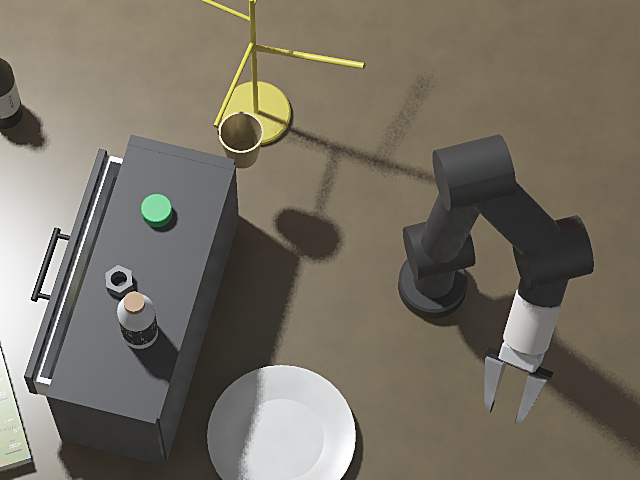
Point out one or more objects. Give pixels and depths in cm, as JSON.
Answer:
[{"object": "cup", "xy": [241, 138], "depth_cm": 326.3}, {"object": "nut", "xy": [116, 273], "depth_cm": 311.4}]

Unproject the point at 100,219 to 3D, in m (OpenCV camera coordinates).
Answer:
(-0.341, -0.032, 3.264)

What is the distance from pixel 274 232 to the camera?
338.6 centimetres

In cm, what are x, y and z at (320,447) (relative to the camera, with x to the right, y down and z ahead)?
(0.1, 32.0, 324.4)

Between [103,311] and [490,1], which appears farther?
[490,1]

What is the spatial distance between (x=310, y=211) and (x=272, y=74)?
10.08 inches

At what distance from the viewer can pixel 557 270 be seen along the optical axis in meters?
2.854

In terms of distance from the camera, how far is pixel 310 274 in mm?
3359

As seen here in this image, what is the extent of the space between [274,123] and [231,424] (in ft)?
1.700

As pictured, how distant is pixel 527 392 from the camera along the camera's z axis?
2.971 meters

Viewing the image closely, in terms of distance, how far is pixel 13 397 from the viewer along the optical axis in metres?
3.246

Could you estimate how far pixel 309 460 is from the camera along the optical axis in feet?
10.617

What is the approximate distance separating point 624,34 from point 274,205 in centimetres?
66.5

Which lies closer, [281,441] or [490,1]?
[281,441]

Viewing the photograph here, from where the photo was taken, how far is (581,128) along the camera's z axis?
3.463 meters

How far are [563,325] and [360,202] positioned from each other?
38.3 centimetres

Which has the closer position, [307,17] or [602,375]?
[602,375]

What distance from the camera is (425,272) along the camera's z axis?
10.390ft
